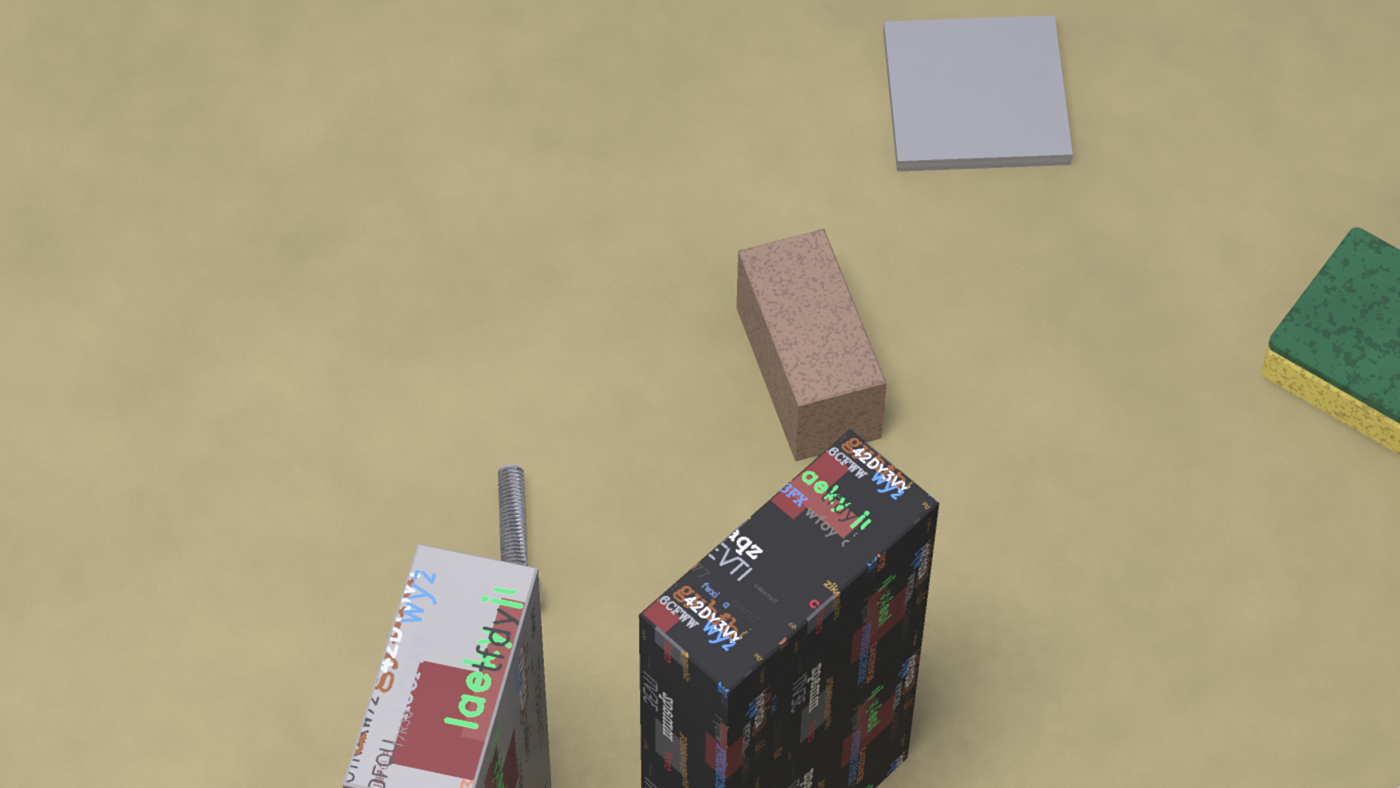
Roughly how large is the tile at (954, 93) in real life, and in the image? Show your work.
Real size ≈ 6.8 cm
Endpoints: (890, 96), (1063, 90)
Apparent size = √((1063 - 890)² + (96 - 90)²) = 173 px
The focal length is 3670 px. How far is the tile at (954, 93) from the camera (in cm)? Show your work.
Depth = focal length × real size / apparent size = 3670 × 6.8 / 173 = 144.3 cm
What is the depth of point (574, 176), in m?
1.425
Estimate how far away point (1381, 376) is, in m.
1.348
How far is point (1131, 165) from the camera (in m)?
1.429
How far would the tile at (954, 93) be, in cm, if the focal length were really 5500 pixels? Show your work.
Depth = focal length × real size / apparent size = 5500 × 6.8 / 173 = 216.2 cm
